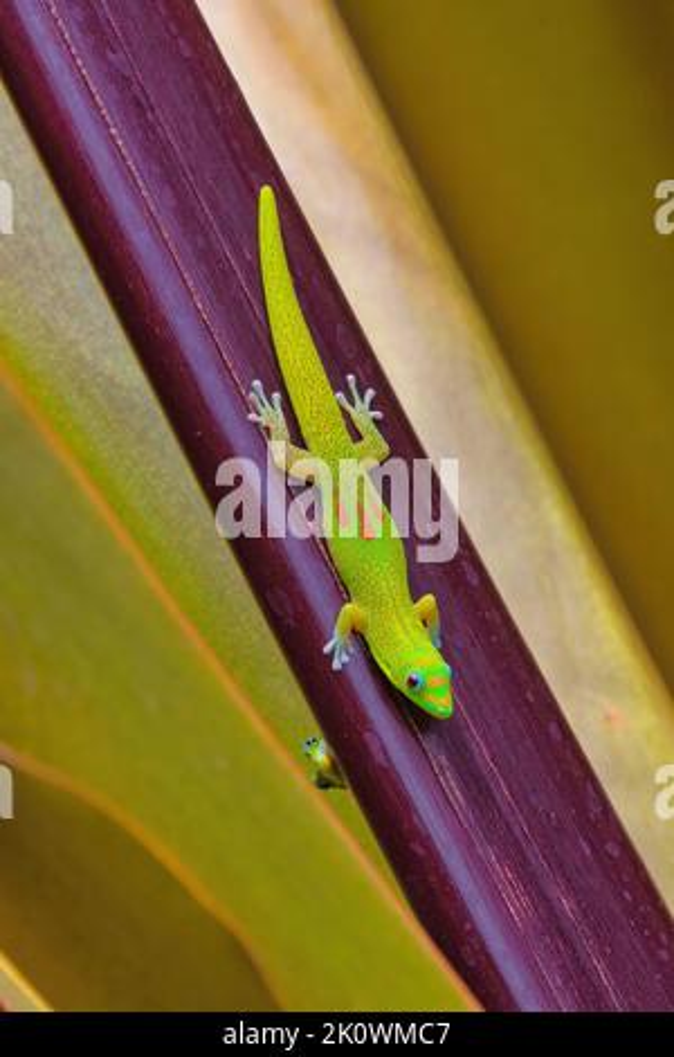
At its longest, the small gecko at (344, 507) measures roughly 110 mm.
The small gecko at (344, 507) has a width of 17 mm.
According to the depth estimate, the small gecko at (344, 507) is 359 mm from the camera.
